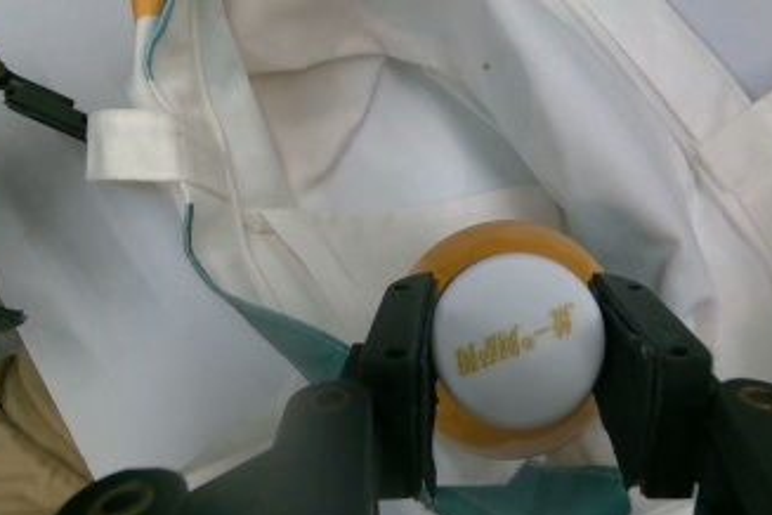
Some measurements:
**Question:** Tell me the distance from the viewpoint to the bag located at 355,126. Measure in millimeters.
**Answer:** approximately 261 millimeters

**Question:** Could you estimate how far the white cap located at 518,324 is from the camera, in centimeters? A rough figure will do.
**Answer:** approximately 9 centimeters

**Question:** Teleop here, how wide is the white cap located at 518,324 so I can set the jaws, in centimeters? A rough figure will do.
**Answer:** approximately 3 centimeters

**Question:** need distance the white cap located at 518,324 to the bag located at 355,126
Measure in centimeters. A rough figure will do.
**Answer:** approximately 21 centimeters

